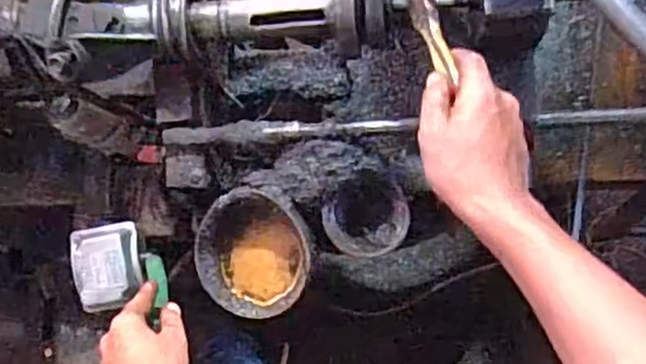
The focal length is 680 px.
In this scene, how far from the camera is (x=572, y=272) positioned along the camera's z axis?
1.294ft

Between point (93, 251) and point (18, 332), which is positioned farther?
point (18, 332)

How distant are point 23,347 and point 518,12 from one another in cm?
112.6

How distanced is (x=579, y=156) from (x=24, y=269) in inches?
39.50

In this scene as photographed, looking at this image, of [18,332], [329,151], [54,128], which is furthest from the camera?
[18,332]

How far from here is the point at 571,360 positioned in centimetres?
38.9

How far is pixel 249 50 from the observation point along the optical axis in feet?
2.619

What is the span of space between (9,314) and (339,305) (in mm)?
619

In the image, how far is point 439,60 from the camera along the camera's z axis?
52.2cm

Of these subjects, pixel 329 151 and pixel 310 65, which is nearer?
pixel 329 151

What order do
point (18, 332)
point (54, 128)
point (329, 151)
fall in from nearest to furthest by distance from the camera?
1. point (329, 151)
2. point (54, 128)
3. point (18, 332)

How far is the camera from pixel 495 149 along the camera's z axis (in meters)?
0.459

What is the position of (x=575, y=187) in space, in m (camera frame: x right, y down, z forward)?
(0.252, 0.006, 0.682)

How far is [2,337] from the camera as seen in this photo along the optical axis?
126.9 cm

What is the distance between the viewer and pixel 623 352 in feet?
1.175

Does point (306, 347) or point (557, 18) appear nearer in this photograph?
point (557, 18)

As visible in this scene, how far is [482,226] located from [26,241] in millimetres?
1033

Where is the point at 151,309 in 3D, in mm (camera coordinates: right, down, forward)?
(-154, 115, 614)

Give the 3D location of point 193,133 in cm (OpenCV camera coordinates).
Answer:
(-12.6, -4.7, 66.4)

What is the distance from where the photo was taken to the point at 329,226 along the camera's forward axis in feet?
2.234

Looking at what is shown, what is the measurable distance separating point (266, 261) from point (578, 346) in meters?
0.377

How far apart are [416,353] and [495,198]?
921 millimetres

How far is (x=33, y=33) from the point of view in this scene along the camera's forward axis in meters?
0.611
